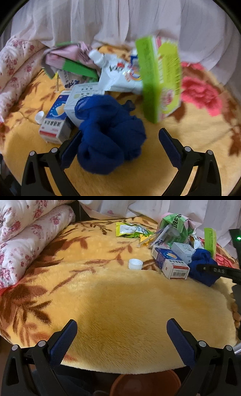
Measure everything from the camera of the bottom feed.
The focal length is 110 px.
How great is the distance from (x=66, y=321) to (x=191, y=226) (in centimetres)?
31.4

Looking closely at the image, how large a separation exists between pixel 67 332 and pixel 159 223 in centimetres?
30.3

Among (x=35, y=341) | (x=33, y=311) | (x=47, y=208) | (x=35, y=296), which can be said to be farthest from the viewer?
(x=47, y=208)

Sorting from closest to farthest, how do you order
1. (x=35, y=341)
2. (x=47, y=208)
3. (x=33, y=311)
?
1. (x=35, y=341)
2. (x=33, y=311)
3. (x=47, y=208)

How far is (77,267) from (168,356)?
9.10 inches

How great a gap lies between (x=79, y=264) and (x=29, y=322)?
0.161 metres

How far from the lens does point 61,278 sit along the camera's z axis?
19.5cm

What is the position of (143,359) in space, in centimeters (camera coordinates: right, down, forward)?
(2.9, 7.9, 12.6)

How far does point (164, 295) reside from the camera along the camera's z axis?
0.569 feet

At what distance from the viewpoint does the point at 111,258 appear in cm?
27.2

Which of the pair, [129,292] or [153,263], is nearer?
[129,292]

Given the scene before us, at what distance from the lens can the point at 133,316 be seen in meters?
0.146

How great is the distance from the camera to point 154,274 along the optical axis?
8.57 inches

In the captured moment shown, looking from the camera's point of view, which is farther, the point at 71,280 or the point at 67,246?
the point at 67,246

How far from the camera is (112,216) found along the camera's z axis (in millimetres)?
481

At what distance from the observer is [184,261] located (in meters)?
0.229

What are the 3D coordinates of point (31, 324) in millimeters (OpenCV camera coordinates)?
(-131, 42, 124)

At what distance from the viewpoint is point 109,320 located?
0.459ft

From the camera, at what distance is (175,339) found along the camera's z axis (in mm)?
88

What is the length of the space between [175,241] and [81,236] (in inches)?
12.03

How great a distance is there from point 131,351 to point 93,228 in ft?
1.551

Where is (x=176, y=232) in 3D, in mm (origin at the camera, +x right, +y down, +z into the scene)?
(143, -165, 224)

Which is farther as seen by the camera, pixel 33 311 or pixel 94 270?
pixel 94 270
